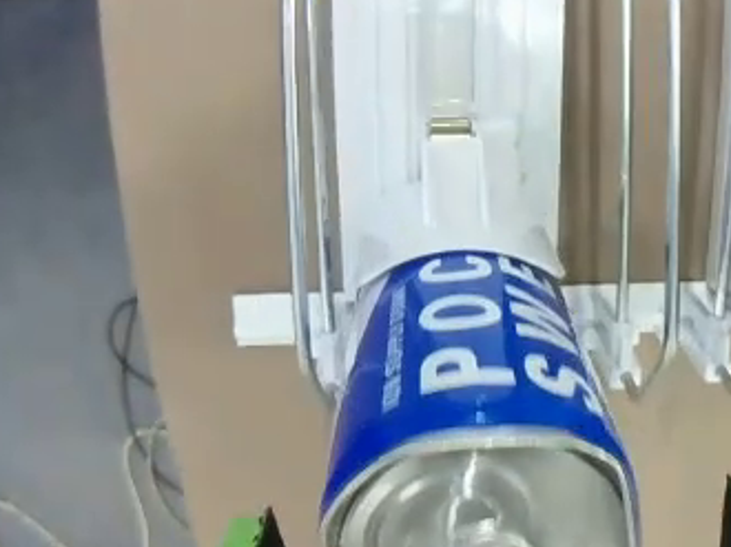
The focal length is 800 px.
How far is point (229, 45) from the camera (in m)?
0.219
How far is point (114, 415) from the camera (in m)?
1.254
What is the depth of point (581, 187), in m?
0.243
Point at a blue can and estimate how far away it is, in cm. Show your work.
Pixel: (479, 508)
Opposite edges: (328, 469), (625, 457)
Span in pixels = sqrt((625 - 328)^2 + (469 - 457)^2) = 297 px
Real span: about 4.4 cm
Distance from the camera = focal length * real span / span in pixels = 800 * 4.4 / 297 = 11.9 cm
